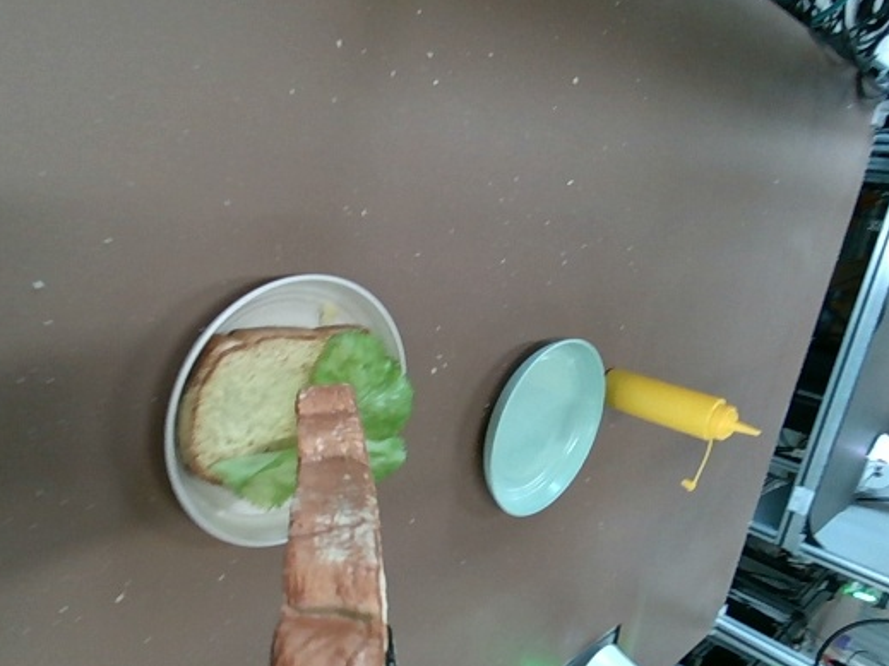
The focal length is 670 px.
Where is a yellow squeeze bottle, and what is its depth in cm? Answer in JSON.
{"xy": [667, 406], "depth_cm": 74.4}
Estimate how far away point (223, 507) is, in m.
0.462
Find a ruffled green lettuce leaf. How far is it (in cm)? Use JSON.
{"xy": [369, 387], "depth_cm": 49.1}
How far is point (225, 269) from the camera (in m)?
0.417
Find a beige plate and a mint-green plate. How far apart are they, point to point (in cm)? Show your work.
Beige plate: pixel (199, 505), depth ≈ 44.3 cm
Mint-green plate: pixel (542, 427), depth ≈ 72.7 cm
Offset across the image ≈ 29.7 cm
Depth offset = 72.7 - 44.3 = 28.4 cm
Total distance = √(offset across the image² + depth offset²) = √(29.7² + 28.4²) = 41.1 cm
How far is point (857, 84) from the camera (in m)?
1.078
